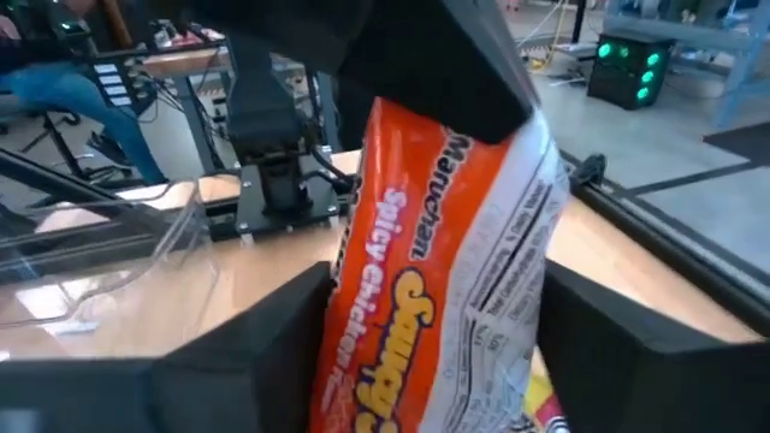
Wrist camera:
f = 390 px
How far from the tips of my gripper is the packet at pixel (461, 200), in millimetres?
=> 36mm
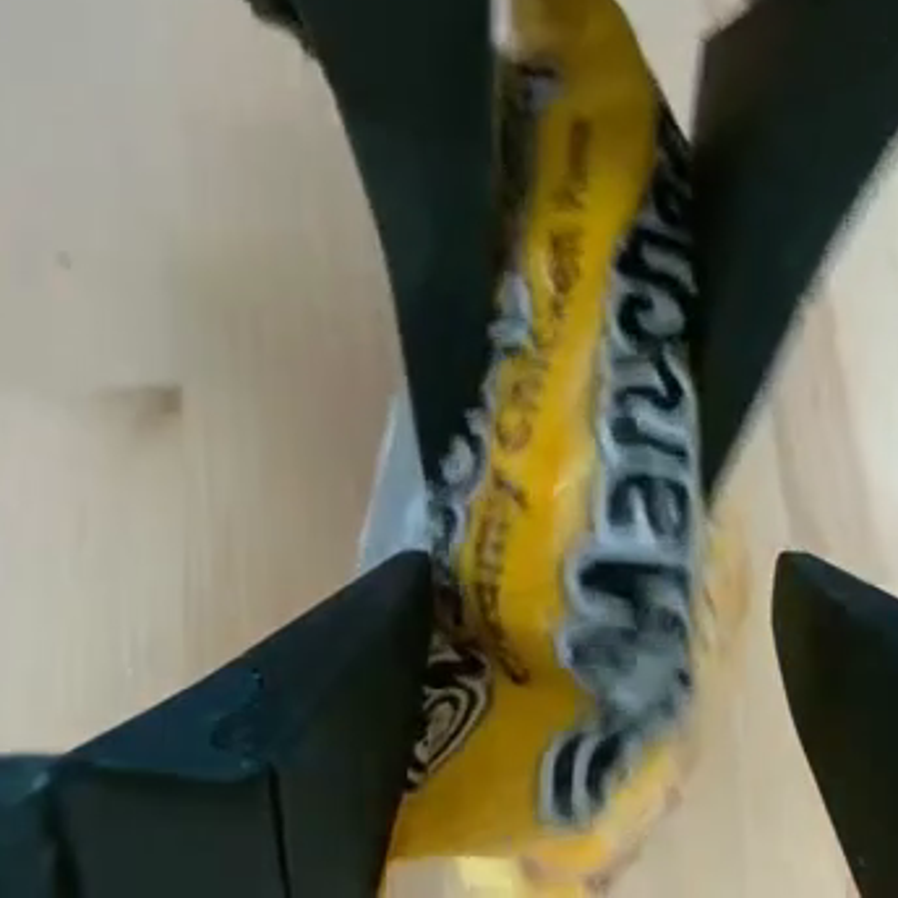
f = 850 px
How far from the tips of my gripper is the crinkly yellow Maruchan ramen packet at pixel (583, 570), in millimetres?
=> 14mm
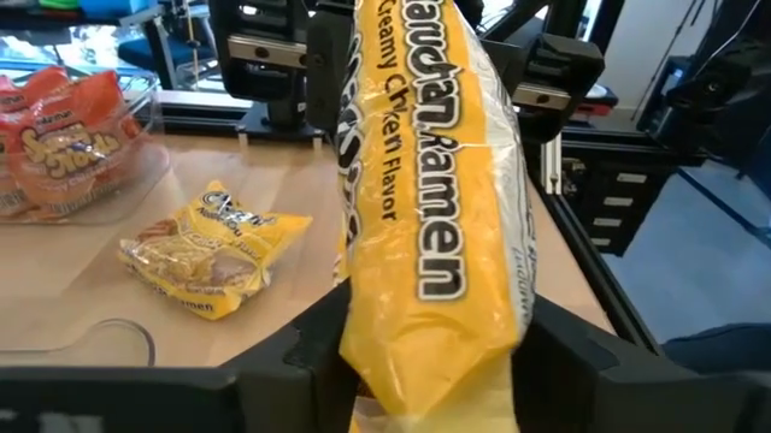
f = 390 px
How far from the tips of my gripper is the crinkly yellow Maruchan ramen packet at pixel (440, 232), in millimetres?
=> 36mm
